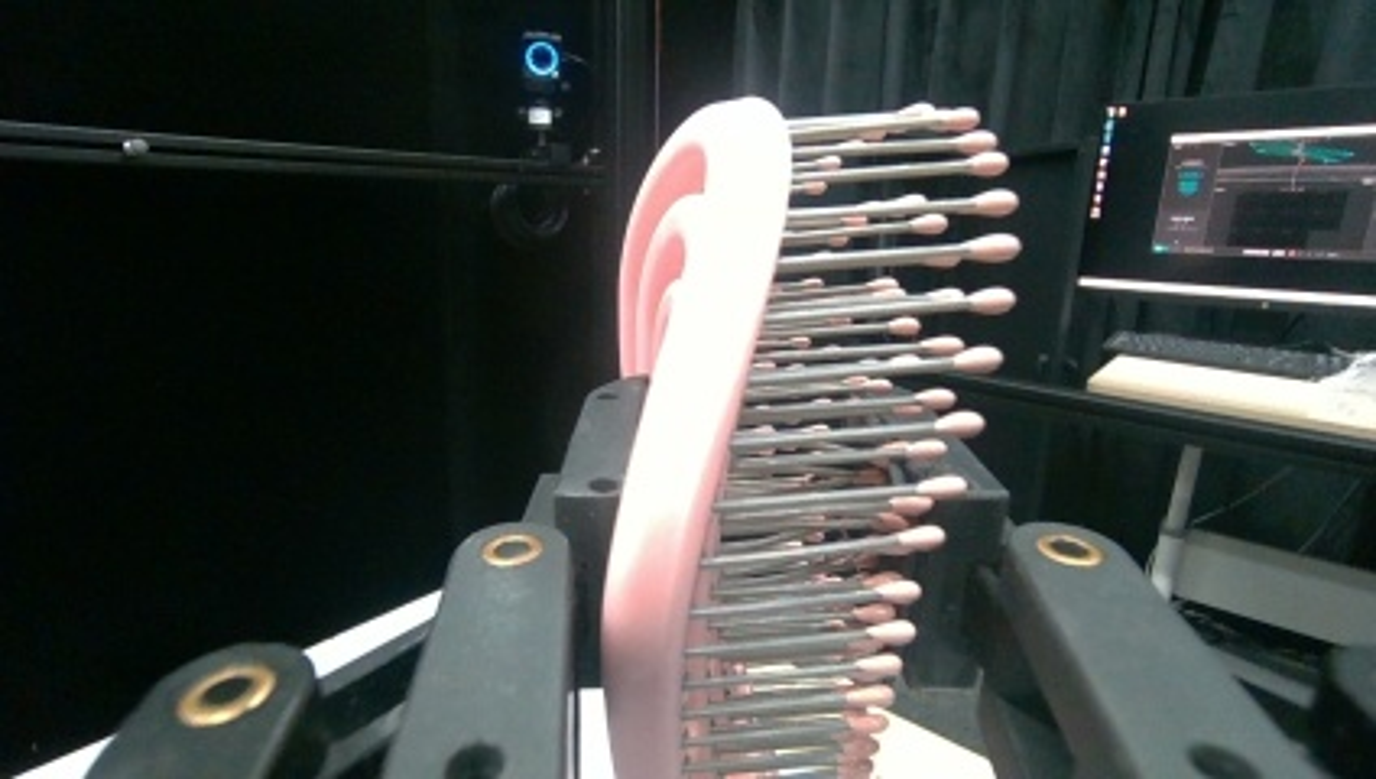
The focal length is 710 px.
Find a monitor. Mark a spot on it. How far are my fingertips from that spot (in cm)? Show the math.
Where the fingertips would meet: at (742, 430), depth ≈ 11.2 cm
Monitor: at (1231, 206), depth ≈ 121.6 cm
Forward = object depth − fingertip depth = 121.6 − 11.2 = 110.4 cm
Right of the fingertips ≈ 93.8 cm
Down from the fingertips ≈ -32.5 cm
Total distance = √(forward² + right² + down²) = √(110.4² + 93.8² + (-32.5)²) = 148.5 cm
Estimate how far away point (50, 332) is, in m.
0.876
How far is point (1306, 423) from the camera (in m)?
0.865
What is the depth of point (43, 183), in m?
0.843
